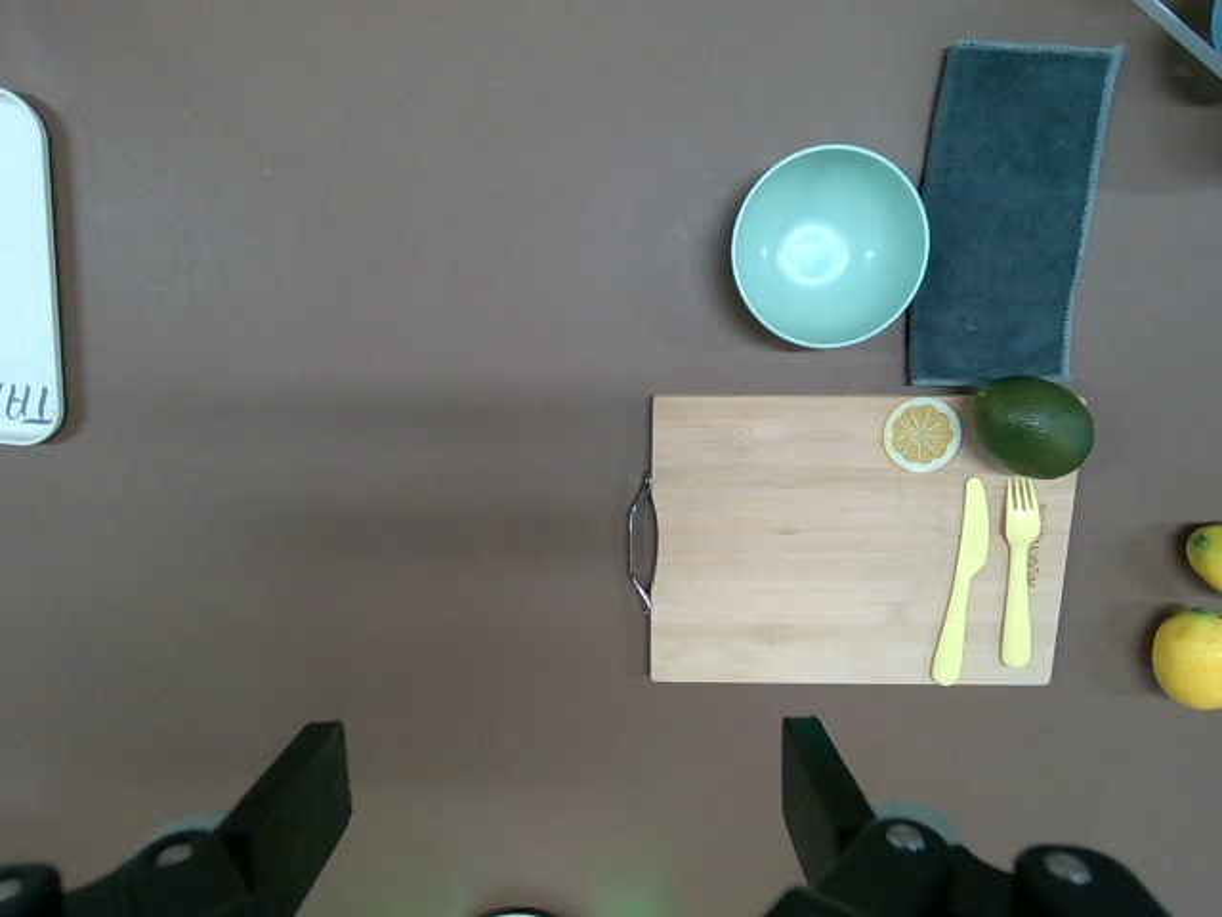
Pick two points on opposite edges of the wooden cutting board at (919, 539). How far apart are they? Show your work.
True size: about 32.5 cm
Endpoints: (656, 537), (1067, 541)
Size in the image = sqrt((1067 - 656)^2 + (541 - 537)^2) = 411 px
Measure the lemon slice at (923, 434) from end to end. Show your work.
True size: about 5.9 cm
Endpoints: (883, 434), (961, 434)
Size in the image = 961 - 883 = 78 px
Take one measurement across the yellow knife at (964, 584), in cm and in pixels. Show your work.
True size: about 16.8 cm
Endpoints: (945, 685), (983, 484)
Size in the image = sqrt((983 - 945)^2 + (685 - 484)^2) = 205 px
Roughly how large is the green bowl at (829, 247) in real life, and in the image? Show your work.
True size: about 13.5 cm
Endpoints: (830, 146), (830, 346)
Size in the image = 346 - 146 = 200 px
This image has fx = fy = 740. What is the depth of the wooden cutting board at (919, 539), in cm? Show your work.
Depth = focal length * true size / size in the image = 740 * 32.5 / 411 = 58.5 cm
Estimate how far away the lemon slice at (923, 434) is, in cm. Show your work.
Depth = focal length * true size / size in the image = 740 * 5.9 / 78 = 56.0 cm
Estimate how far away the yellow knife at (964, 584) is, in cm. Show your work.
Depth = focal length * true size / size in the image = 740 * 16.8 / 205 = 60.6 cm
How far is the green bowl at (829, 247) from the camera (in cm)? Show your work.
Depth = focal length * true size / size in the image = 740 * 13.5 / 200 = 50.0 cm
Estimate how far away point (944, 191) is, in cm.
53.6
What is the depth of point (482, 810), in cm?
64.7
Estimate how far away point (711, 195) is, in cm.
54.4
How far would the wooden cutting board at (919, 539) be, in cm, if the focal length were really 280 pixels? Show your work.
Depth = focal length * true size / size in the image = 280 * 32.5 / 411 = 22.1 cm
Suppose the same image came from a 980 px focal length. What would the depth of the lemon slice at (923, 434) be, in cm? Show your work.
Depth = focal length * true size / size in the image = 980 * 5.9 / 78 = 74.1 cm
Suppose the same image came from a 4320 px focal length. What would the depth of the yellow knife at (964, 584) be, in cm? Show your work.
Depth = focal length * true size / size in the image = 4320 * 16.8 / 205 = 354.0 cm
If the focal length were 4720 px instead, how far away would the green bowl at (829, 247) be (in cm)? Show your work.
Depth = focal length * true size / size in the image = 4720 * 13.5 / 200 = 318.6 cm
